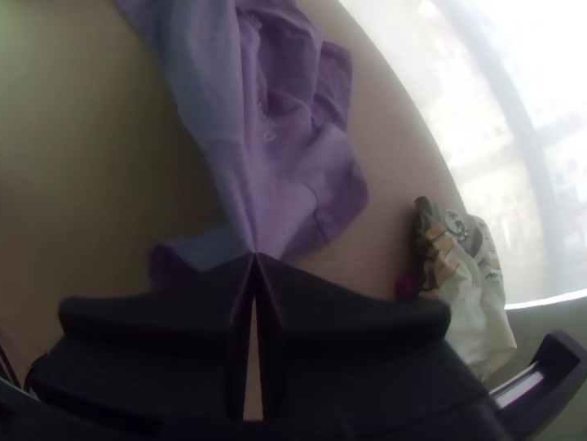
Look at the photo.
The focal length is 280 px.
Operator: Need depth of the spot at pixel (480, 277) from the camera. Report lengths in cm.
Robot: 35.1
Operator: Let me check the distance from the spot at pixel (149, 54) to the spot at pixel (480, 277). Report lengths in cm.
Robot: 54.9
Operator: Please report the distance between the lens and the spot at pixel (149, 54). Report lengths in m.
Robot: 0.260
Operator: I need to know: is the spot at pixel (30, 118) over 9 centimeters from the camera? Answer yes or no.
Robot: yes
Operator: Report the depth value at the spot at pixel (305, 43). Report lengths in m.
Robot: 0.329
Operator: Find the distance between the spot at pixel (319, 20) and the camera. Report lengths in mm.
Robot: 427
